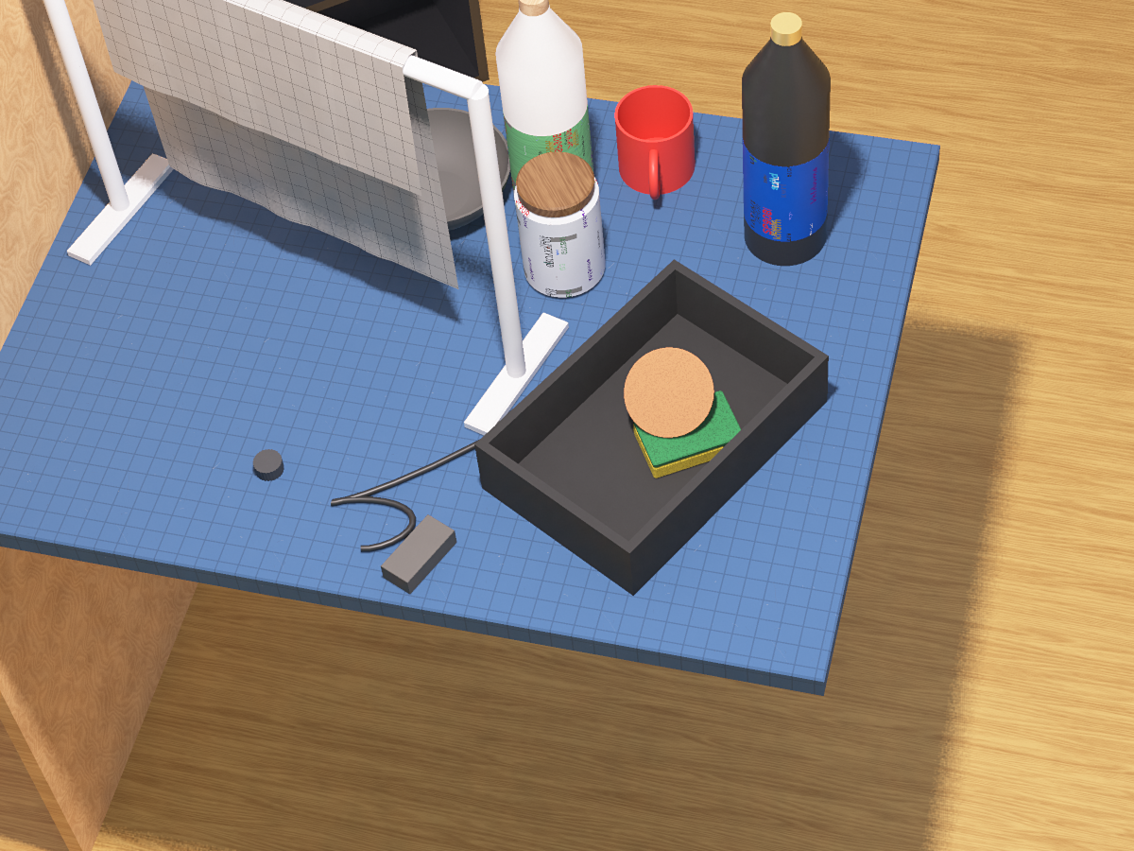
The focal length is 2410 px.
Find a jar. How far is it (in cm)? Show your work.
Position in the image: (559, 224)
Opposite edges: (552, 152), (566, 296)
Size in the image = sqrt((566 - 552)^2 + (296 - 152)^2) = 145 px
Real size: about 15.5 cm
Depth = focal length * real size / size in the image = 2410 * 15.5 / 145 = 257.6 cm
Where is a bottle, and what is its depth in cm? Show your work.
Position in the image: (785, 147)
Opposite edges: (743, 138), (829, 138)
Size in the image = 829 - 743 = 86 px
Real size: about 8.6 cm
Depth = focal length * real size / size in the image = 2410 * 8.6 / 86 = 241.0 cm
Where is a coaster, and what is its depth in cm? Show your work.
Position in the image: (669, 392)
Opposite edges: (637, 424), (701, 360)
Size in the image = sqrt((701 - 637)^2 + (424 - 360)^2) = 91 px
Real size: about 8.9 cm
Depth = focal length * real size / size in the image = 2410 * 8.9 / 91 = 235.7 cm
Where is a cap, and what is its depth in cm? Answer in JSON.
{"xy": [268, 465], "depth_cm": 242.0}
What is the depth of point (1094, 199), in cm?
356.0
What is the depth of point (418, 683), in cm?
315.1
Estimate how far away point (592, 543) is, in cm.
230.0
